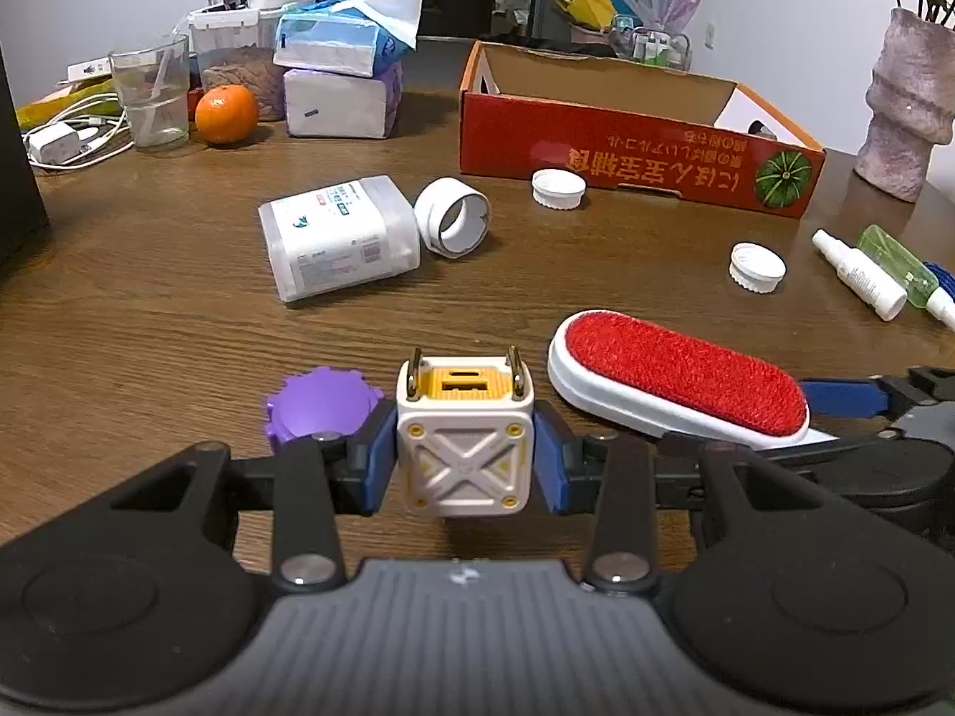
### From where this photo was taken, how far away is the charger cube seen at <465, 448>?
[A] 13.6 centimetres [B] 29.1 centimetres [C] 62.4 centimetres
A

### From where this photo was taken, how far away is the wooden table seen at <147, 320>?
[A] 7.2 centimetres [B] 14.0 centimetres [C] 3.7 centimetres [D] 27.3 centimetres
D

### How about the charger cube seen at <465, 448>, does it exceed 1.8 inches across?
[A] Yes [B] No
B

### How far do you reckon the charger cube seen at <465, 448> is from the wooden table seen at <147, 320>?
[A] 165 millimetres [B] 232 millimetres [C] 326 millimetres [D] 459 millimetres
B

